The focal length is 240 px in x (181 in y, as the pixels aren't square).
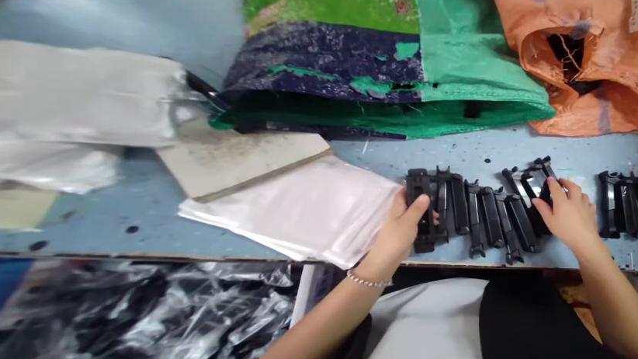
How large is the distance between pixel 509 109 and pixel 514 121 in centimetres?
3.9

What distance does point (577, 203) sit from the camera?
241mm

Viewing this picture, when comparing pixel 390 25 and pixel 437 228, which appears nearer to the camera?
pixel 437 228

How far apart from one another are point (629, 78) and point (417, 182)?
52.8 centimetres

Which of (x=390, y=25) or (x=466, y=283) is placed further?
(x=390, y=25)

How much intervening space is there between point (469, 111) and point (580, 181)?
0.286 metres

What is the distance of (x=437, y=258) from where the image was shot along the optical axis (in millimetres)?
365

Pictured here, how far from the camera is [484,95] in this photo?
0.328 metres

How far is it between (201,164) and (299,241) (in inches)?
7.86

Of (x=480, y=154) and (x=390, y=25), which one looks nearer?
(x=480, y=154)

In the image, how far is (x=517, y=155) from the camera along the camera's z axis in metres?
0.366

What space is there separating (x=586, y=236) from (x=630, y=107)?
1.464 feet

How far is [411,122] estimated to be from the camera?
0.453m

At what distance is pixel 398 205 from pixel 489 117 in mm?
289

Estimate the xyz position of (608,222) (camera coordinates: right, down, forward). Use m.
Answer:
(0.451, 0.100, 0.250)

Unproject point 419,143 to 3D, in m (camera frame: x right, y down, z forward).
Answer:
(0.154, -0.088, 0.445)

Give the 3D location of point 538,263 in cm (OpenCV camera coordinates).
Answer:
(31.0, 18.6, 29.2)

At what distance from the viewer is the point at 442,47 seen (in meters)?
0.329

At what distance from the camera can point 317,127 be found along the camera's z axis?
47.1 cm

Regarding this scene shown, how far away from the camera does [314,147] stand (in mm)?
473

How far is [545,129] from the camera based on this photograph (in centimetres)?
35.0
